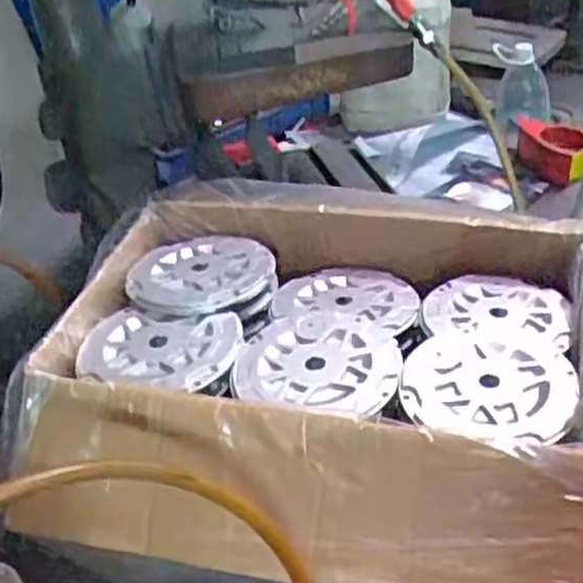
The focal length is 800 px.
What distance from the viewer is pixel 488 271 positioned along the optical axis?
737 mm

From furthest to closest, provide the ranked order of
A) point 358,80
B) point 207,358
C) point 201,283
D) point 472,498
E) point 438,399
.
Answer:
1. point 358,80
2. point 201,283
3. point 207,358
4. point 438,399
5. point 472,498

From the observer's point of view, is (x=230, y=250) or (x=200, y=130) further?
(x=200, y=130)

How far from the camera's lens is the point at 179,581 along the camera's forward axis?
622 mm

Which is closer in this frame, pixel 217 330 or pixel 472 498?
pixel 472 498

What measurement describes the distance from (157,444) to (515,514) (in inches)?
10.49

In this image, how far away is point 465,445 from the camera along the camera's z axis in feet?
1.785

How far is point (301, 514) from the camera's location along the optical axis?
1.895 feet

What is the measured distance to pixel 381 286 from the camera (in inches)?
30.12

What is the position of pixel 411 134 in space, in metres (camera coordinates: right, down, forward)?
(0.178, -0.233, 1.168)

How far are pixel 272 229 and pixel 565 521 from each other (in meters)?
0.406

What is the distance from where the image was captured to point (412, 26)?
33.79 inches

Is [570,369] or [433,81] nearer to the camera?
[570,369]

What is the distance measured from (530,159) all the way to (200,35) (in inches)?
22.33

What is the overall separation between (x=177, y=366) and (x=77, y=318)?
106mm

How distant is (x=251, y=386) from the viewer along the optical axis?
0.652 meters

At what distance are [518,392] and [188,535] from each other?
270 millimetres

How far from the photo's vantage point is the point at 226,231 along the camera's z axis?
2.683ft

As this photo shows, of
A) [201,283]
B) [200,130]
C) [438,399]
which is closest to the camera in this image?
[438,399]

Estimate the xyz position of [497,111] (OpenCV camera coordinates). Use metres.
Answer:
(0.415, -0.364, 1.578)

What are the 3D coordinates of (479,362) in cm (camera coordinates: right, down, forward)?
(15.0, 5.7, 62.9)

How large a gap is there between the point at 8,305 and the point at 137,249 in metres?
0.405

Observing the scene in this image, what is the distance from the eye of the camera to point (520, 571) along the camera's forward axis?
527mm
